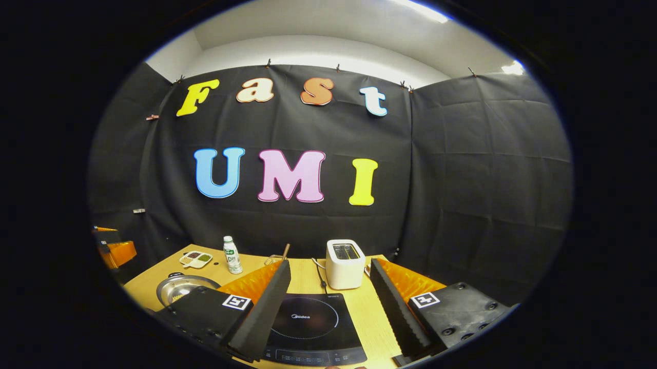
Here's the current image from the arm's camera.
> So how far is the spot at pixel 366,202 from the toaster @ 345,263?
567 millimetres
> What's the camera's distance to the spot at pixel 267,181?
877 millimetres
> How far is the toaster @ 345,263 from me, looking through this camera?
504 millimetres
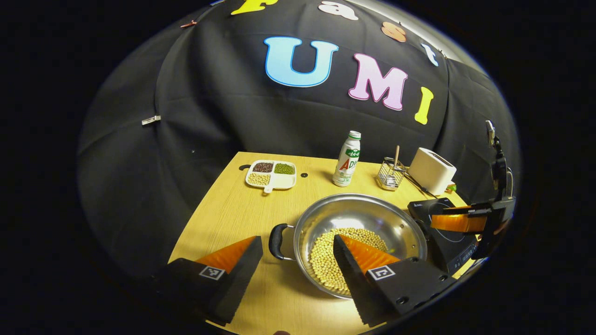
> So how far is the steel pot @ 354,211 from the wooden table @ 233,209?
298 millimetres
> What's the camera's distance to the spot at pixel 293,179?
463 millimetres
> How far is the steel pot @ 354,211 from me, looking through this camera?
325 millimetres
